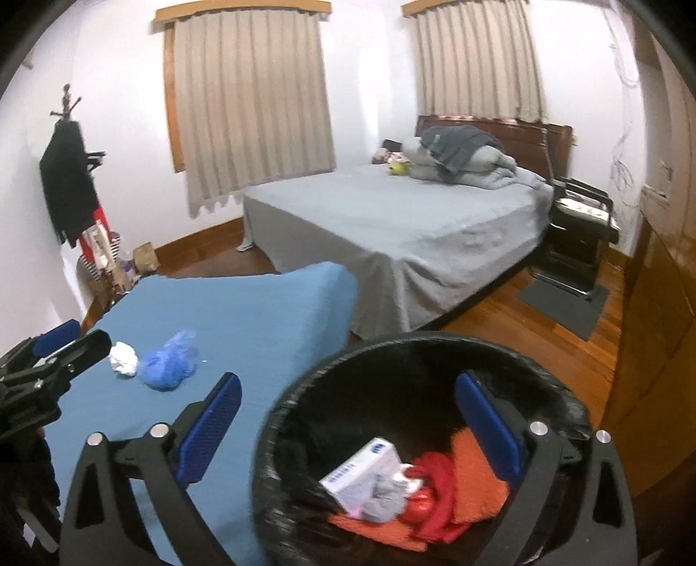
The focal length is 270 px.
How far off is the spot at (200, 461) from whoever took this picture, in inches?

2.5 in.

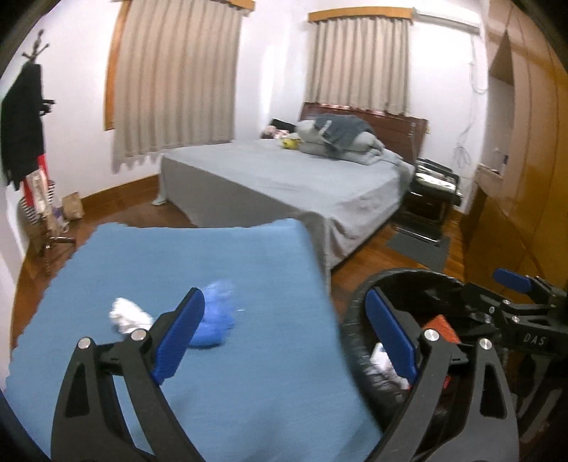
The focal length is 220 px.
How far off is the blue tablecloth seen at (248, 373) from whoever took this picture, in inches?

8.8 in.

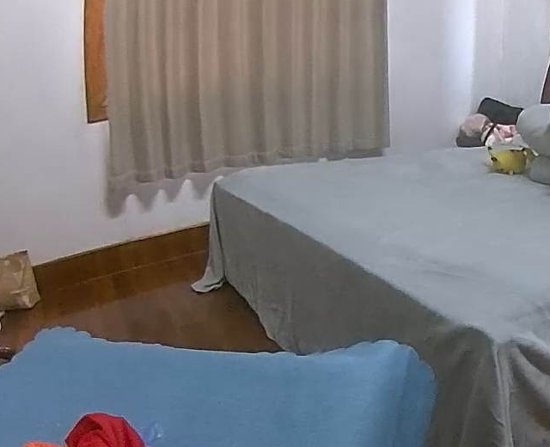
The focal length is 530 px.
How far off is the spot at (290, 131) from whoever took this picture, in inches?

112.7 in.

